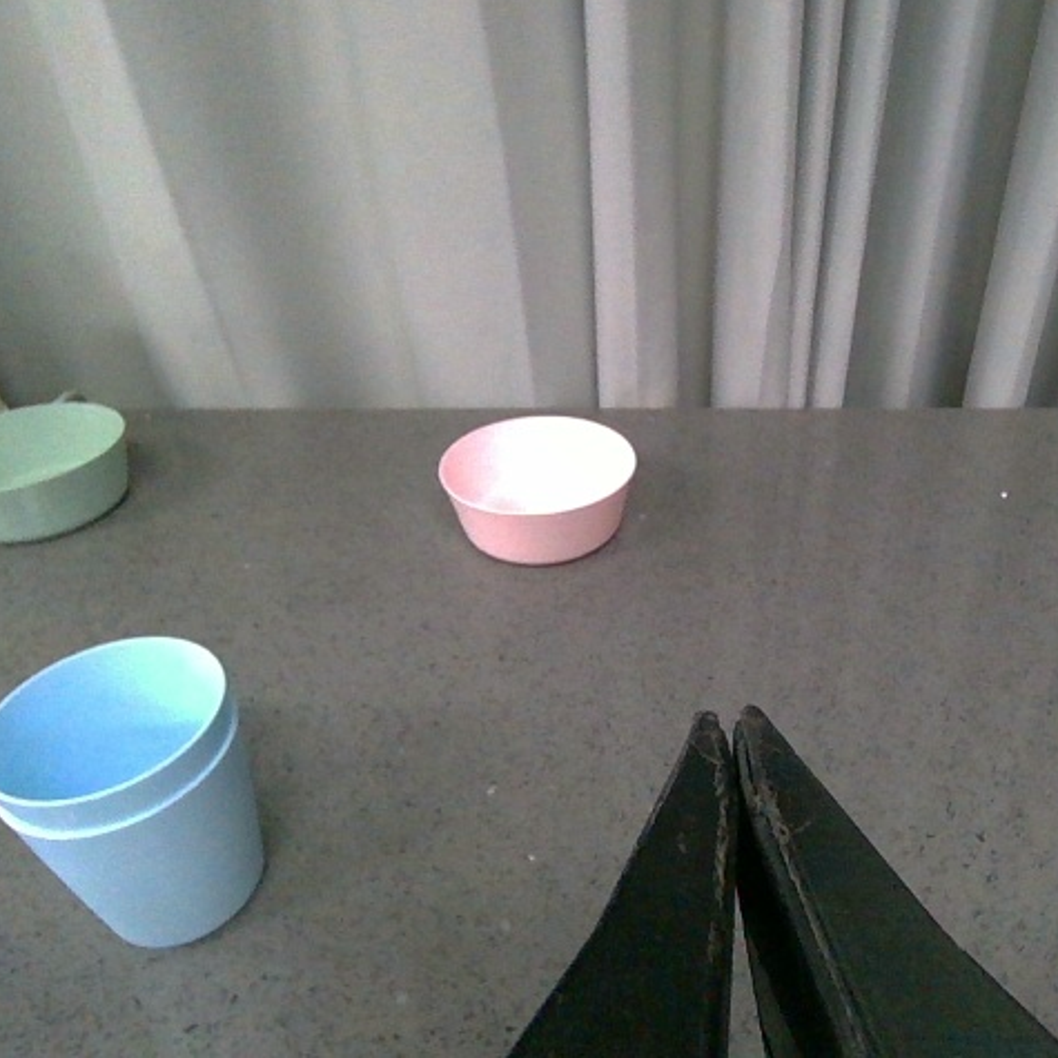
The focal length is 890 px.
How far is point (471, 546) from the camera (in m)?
0.55
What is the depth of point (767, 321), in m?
0.66
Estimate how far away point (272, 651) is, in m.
0.47
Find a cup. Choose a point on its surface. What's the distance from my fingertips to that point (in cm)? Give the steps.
Where the fingertips would meet: pixel (725, 733), depth ≈ 10.0 cm
Cup: pixel (112, 762), depth ≈ 33.0 cm
Ahead = object depth - fingertip depth = 33.0 - 10.0 = 23.0 cm
Right of the fingertips ≈ -21.2 cm
Down from the fingertips ≈ 6.4 cm
Total distance = √(ahead² + right² + down²) = √(23.0² + (-21.2)² + 6.4²) = 31.9 cm
